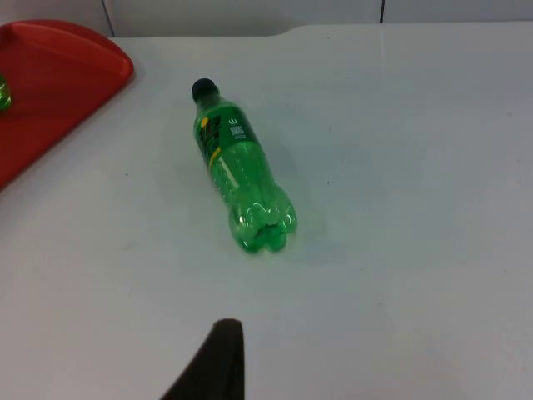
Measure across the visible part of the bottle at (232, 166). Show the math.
Actual size ~ 5.7 cm
Edges: (210, 175), (264, 155)
Size in pixels = sqrt((264 - 210)**2 + (175 - 155)**2) = 58 px
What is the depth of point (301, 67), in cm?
66.0
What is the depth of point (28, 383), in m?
0.41
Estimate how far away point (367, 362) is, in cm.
39.7
